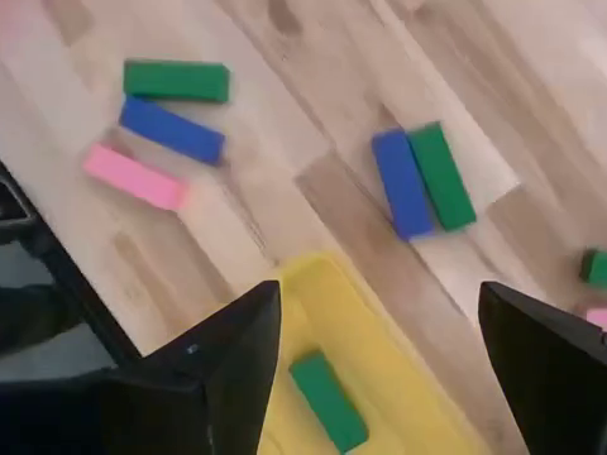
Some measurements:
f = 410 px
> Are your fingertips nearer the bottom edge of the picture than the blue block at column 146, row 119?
yes
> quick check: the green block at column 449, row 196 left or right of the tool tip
right
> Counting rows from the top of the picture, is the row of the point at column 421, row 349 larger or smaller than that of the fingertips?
larger
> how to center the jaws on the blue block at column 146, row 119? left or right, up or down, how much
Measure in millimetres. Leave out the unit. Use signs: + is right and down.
[-166, -25]
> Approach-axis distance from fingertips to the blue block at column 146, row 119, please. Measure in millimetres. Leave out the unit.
220
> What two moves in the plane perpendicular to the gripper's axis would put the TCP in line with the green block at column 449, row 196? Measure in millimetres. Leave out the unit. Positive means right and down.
[57, 25]
